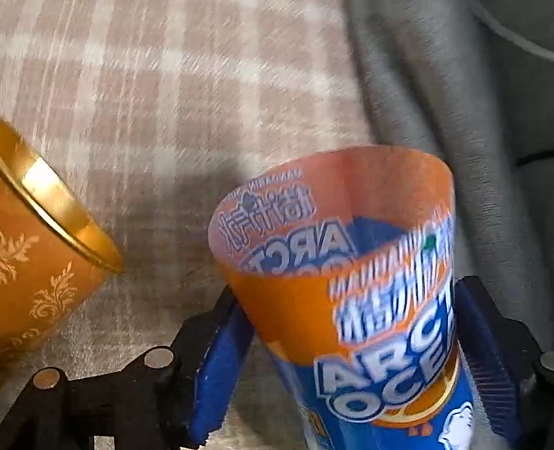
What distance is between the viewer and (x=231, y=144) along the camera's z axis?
0.567 ft

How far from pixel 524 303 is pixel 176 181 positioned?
158mm

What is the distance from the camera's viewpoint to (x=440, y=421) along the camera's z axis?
92 mm

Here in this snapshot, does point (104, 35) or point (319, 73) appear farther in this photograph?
point (319, 73)

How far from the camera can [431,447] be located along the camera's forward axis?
3.66 inches

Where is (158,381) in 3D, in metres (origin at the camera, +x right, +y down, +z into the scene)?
(-0.026, 0.033, 0.078)

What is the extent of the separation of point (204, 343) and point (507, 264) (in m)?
0.131

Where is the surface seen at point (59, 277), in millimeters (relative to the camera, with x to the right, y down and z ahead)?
(-59, 15, 96)

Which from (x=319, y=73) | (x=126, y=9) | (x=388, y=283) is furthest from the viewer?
(x=319, y=73)

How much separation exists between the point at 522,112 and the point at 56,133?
0.208 metres

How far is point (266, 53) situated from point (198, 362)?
0.152m

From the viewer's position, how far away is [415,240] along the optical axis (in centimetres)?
7.6

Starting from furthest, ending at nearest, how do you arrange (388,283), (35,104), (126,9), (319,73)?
(319,73) → (126,9) → (35,104) → (388,283)

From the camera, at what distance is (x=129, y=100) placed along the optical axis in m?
0.160

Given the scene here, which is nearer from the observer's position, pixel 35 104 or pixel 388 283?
pixel 388 283

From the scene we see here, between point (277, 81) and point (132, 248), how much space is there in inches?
4.03

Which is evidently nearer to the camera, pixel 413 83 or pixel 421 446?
pixel 421 446

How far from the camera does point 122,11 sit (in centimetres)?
16.4

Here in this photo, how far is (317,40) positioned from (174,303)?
14.8 centimetres

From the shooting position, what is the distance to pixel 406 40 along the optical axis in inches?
6.49

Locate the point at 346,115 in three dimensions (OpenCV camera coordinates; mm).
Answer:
(34, -55, 194)

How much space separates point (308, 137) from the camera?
18.5 cm

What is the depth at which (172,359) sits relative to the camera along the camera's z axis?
8.5 cm
